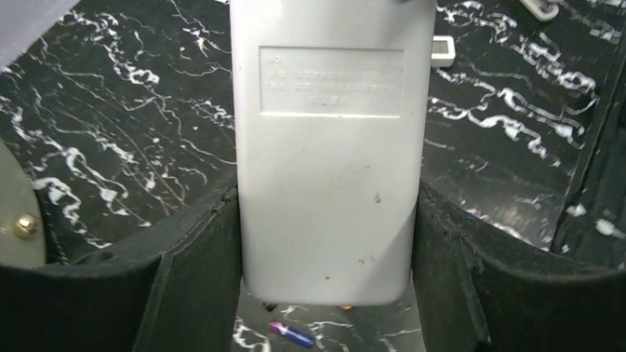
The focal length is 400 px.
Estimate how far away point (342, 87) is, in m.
0.10
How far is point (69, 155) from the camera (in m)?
0.48
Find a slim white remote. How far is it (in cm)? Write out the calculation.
Pixel: (331, 40)
Edge pixels: (235, 107), (426, 100)
Size in the image = √((426 − 235)² + (107 − 100)²) = 191 px
Real size ≈ 5.0 cm
Distance from the camera = focal length × real size ÷ size in the image = 400 × 5.0 ÷ 191 = 10.5 cm
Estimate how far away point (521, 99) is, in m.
0.50
